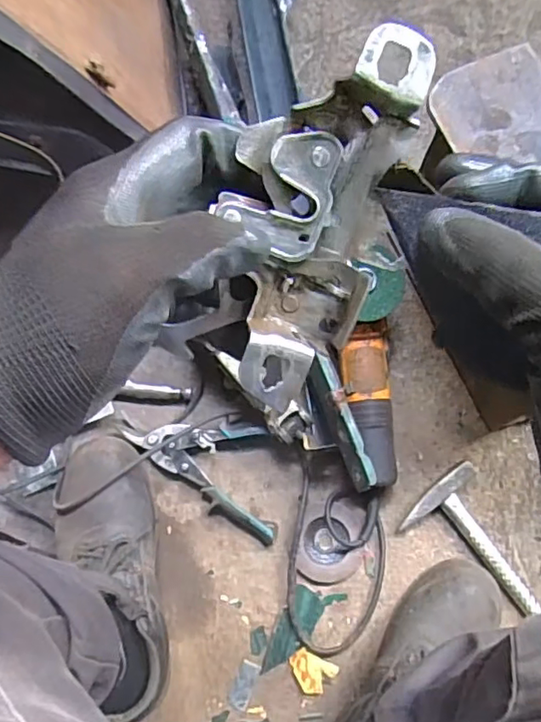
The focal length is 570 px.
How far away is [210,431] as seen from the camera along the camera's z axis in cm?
70.6

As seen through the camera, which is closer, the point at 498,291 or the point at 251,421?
the point at 498,291

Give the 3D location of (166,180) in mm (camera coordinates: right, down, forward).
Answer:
(-41, -72, 226)

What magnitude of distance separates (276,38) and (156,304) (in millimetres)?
822

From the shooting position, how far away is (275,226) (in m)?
0.245

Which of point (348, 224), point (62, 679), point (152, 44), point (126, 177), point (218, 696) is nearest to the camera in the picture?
point (126, 177)

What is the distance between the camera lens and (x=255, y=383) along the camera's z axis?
0.805ft

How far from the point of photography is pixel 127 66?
700 millimetres

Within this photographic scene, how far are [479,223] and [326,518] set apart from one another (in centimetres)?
53.7

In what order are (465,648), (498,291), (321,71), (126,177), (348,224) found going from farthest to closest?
(321,71)
(465,648)
(348,224)
(126,177)
(498,291)

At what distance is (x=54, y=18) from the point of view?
57.2 centimetres

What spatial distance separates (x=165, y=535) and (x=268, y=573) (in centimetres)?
13.3

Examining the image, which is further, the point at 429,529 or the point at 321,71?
the point at 321,71

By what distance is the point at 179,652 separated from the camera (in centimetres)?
67.1

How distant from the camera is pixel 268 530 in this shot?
0.686 m

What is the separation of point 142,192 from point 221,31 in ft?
2.552

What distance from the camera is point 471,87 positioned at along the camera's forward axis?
55.9 cm

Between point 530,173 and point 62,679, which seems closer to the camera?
point 530,173

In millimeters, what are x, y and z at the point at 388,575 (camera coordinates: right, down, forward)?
(143, 261, 693)

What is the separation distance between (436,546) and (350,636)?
15.0 cm

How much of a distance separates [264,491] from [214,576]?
0.384 feet

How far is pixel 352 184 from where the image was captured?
25.3 cm

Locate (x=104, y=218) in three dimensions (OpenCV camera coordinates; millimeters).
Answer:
(-60, -52, 207)
